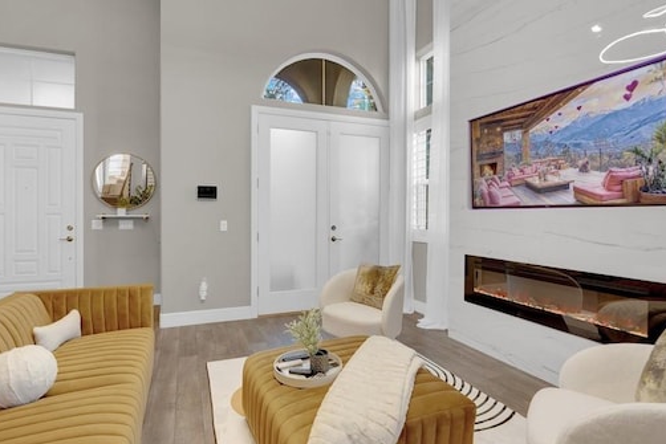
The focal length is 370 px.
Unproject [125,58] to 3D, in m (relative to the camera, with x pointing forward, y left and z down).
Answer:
(4.68, 2.76, -2.16)

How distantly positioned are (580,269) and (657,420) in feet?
5.61

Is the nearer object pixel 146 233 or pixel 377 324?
pixel 377 324

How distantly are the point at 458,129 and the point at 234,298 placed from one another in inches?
124

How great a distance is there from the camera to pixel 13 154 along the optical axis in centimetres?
424

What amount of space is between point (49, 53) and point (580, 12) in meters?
5.69

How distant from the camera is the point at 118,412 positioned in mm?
1548

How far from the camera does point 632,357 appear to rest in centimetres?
179

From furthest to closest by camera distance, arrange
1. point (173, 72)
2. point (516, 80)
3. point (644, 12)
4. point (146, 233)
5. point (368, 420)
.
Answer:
point (146, 233)
point (173, 72)
point (516, 80)
point (644, 12)
point (368, 420)

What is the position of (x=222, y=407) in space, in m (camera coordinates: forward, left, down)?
(2.37, 0.73, 1.21)

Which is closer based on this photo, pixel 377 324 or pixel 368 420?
pixel 368 420

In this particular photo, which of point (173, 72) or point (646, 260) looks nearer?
point (646, 260)

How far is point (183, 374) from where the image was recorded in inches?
112

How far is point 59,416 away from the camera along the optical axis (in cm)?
148

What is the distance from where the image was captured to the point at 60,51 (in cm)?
441

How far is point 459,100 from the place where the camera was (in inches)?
148

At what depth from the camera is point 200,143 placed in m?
4.19

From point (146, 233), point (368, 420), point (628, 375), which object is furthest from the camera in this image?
point (146, 233)

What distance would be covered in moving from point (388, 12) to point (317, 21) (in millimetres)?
1125

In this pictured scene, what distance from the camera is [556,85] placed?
286cm

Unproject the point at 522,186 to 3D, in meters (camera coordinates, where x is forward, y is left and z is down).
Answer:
(3.14, -1.55, -0.30)

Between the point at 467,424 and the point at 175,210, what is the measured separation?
11.6 ft

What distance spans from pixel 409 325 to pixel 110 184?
415 centimetres
